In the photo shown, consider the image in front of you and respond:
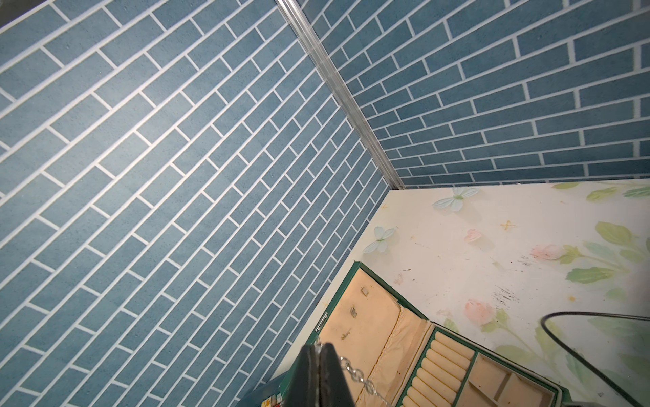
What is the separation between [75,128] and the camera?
40.9 cm

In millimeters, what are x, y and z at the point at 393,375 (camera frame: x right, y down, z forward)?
(129, 248, 383)

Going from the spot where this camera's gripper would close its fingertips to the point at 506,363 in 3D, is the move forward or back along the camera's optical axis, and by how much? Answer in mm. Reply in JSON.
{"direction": "forward", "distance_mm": 220}

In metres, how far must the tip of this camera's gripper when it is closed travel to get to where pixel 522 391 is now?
0.37

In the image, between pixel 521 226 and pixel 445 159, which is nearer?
pixel 521 226

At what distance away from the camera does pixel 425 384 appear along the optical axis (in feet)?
1.19

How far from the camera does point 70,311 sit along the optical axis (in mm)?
416

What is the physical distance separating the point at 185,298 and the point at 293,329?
31.8 cm

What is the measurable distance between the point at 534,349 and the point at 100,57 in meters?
0.87

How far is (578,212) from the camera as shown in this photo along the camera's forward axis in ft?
1.40

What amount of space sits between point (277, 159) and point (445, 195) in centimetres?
48.9

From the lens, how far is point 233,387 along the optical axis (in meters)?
0.60

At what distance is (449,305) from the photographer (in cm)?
46.4

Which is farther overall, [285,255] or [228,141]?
[285,255]

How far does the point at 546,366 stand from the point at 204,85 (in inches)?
30.75

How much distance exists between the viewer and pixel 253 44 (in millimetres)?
561

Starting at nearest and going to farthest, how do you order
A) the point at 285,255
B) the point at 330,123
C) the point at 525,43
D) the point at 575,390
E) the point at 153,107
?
the point at 575,390
the point at 525,43
the point at 153,107
the point at 285,255
the point at 330,123

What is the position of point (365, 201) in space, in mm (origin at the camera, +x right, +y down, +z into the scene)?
(169, -54, 807)

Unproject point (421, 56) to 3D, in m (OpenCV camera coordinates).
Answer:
(0.227, -0.331, 0.499)

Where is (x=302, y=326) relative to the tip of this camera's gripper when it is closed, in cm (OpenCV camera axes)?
(-4.8, 26.3, 61.3)

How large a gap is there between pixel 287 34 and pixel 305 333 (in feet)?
2.56

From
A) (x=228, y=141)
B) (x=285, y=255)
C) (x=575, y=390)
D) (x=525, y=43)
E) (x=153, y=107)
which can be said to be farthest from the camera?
(x=285, y=255)

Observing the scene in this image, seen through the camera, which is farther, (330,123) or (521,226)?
(330,123)

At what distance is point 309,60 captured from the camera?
648 mm

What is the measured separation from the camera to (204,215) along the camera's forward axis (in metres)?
0.53

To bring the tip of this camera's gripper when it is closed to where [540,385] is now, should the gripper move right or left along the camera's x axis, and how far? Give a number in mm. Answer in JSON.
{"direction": "right", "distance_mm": 281}

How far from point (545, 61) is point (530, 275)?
1.136 ft
